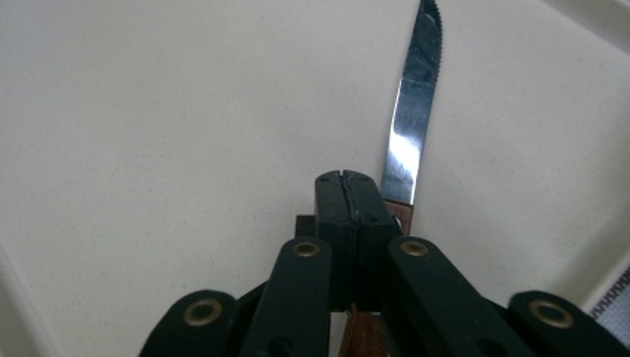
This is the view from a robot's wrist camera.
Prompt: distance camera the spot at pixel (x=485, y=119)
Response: Roughly 5.2 in

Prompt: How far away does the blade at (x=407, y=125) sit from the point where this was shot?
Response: Roughly 5.3 in

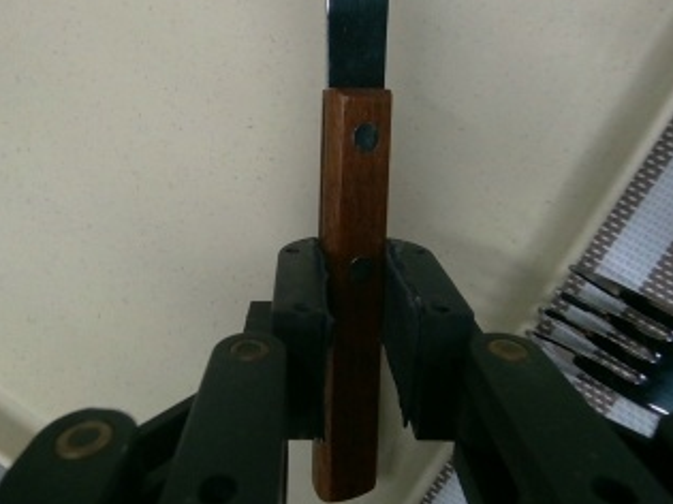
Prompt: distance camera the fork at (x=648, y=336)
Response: Roughly 4.6 in

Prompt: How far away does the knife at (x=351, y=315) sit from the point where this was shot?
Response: Roughly 3.6 in

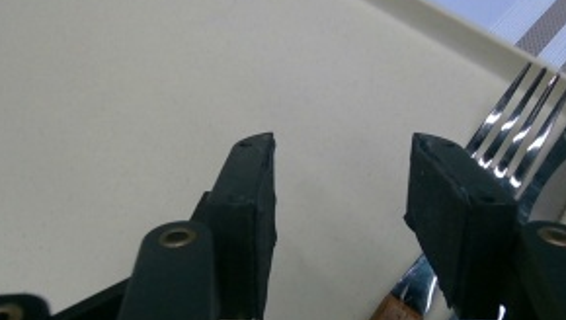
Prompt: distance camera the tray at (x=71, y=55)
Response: Roughly 8.2 in

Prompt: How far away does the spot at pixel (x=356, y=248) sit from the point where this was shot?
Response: Roughly 5.9 in

